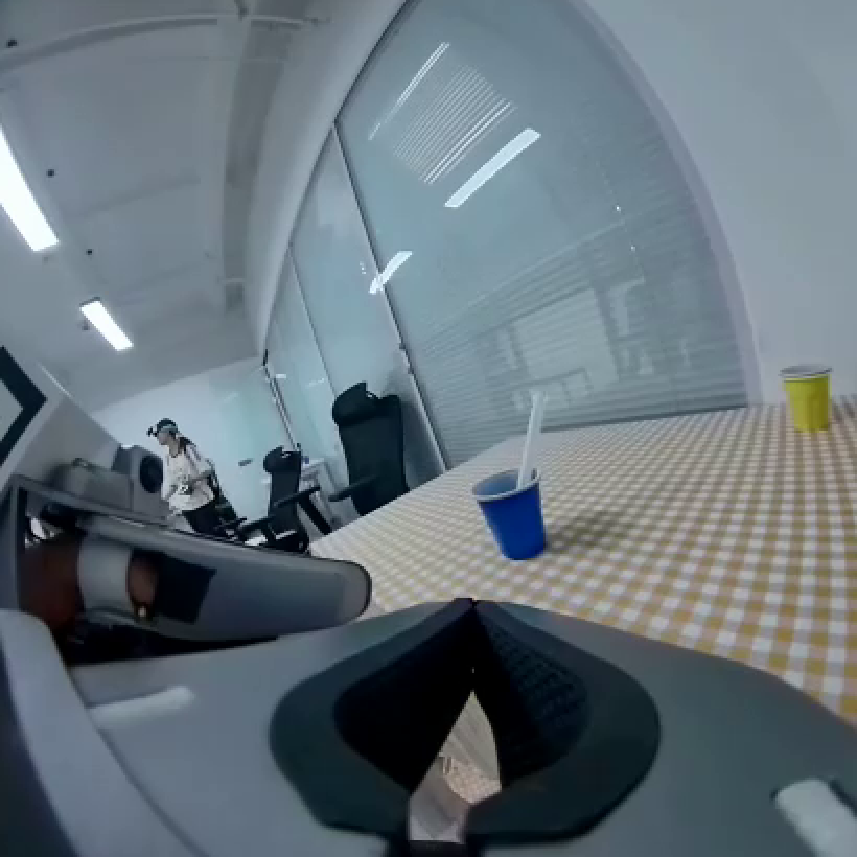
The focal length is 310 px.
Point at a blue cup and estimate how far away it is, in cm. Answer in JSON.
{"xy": [511, 508], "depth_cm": 27.9}
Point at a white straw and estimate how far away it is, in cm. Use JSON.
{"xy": [540, 400], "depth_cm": 30.9}
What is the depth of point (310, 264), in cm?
170.0
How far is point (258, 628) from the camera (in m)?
0.09
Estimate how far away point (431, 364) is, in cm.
115.3
